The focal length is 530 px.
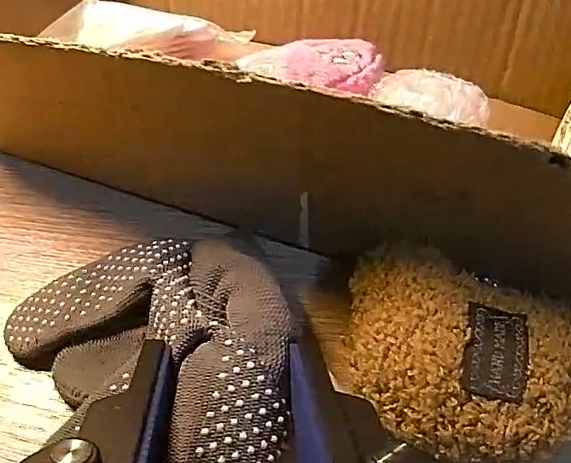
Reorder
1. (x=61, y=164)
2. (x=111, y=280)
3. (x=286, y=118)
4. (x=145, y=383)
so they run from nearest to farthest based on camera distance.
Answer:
(x=145, y=383) → (x=286, y=118) → (x=111, y=280) → (x=61, y=164)

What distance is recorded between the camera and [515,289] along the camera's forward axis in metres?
0.13

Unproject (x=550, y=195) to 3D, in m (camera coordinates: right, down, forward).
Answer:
(0.061, -0.008, 0.109)

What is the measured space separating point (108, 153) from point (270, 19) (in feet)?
0.38

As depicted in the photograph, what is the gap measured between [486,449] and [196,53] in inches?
6.54

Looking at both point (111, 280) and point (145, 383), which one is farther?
point (111, 280)

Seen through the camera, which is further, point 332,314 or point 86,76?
point 332,314

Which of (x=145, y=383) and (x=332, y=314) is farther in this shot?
(x=332, y=314)

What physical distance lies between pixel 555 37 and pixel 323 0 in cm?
10.5

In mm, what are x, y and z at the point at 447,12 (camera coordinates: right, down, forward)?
(72, -93, 205)

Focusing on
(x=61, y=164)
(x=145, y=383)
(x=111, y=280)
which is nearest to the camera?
(x=145, y=383)

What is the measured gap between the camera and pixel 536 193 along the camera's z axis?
0.363 ft

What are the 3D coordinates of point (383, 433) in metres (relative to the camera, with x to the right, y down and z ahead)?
(0.018, 0.036, 0.089)

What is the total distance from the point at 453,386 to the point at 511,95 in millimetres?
159

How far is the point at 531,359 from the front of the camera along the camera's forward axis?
0.373 ft

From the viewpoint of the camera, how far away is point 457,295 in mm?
125

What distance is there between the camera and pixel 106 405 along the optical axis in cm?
9.1

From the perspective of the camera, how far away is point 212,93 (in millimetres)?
121

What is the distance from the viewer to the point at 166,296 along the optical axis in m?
0.13

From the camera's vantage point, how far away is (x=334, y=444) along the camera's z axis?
0.08 meters

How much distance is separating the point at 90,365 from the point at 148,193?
6.7 centimetres

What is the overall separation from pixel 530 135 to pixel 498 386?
0.450ft

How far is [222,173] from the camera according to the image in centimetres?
15.0
